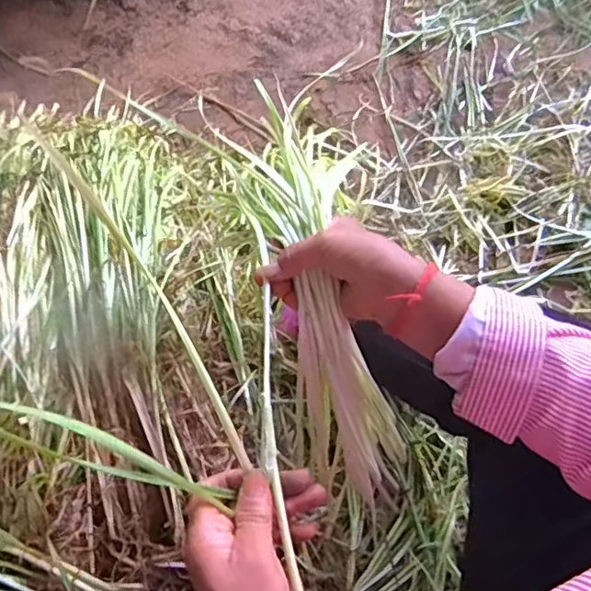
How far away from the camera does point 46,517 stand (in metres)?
0.608

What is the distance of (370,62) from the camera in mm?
1037

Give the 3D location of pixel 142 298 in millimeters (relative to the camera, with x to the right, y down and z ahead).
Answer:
(-185, 2, 709)

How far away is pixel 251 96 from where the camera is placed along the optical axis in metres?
1.003

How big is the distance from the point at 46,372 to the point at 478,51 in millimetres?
899

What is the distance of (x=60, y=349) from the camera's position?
686 millimetres

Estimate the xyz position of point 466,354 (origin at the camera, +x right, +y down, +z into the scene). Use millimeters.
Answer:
(115, 39, 386)

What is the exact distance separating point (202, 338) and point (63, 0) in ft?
2.467

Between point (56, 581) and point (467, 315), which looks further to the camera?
point (56, 581)

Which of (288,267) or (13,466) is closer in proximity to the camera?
(288,267)

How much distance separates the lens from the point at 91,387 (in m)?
0.679

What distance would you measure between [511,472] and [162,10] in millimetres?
990

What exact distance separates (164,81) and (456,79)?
1.721 ft

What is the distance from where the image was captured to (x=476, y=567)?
52.2 cm

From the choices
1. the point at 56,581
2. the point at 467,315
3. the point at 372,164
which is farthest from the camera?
the point at 372,164

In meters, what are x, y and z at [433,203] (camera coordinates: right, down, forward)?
(0.224, -0.150, 0.923)

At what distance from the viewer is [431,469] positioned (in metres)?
0.688

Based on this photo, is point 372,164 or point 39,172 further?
point 372,164

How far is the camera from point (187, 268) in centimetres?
77.5

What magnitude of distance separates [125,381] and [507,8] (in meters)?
0.983

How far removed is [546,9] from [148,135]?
0.788 meters

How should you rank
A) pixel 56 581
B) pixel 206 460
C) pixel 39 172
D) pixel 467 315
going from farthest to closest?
pixel 39 172 > pixel 206 460 > pixel 56 581 > pixel 467 315

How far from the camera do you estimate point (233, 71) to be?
1.019m
